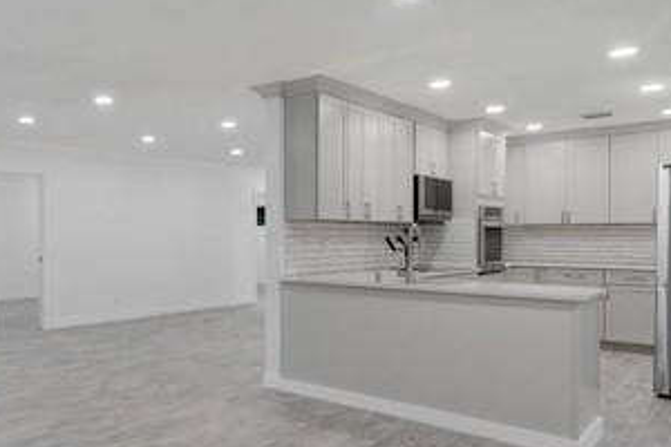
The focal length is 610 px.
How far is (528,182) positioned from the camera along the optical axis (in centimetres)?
852

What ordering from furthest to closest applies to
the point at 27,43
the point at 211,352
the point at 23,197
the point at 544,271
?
the point at 23,197 > the point at 544,271 > the point at 211,352 > the point at 27,43

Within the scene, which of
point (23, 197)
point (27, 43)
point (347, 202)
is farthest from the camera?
point (23, 197)

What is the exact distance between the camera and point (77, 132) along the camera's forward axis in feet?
23.6

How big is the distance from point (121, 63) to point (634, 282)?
5929mm

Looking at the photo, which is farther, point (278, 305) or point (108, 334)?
point (108, 334)

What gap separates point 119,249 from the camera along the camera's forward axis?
360 inches

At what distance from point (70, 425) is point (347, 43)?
323cm

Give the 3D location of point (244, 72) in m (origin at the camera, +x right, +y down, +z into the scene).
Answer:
(-0.75, -1.17, 4.80)

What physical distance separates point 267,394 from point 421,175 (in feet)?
9.48

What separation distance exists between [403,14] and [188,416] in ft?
9.91

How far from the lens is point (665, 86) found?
237 inches

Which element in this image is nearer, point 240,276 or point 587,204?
point 587,204

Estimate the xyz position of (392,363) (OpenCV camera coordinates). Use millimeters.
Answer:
(361, 1037, 4692)

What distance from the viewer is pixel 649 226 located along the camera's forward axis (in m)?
8.21

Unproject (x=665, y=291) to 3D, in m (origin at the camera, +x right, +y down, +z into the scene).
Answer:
(2.53, 0.57, 5.72)

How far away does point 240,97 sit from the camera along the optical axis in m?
5.70

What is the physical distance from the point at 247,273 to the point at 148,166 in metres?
3.13

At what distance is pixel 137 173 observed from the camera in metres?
9.48

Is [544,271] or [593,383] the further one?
[544,271]

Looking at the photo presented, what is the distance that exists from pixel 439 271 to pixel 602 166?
2419mm

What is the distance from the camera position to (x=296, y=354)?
16.9 ft

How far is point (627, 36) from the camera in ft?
14.8
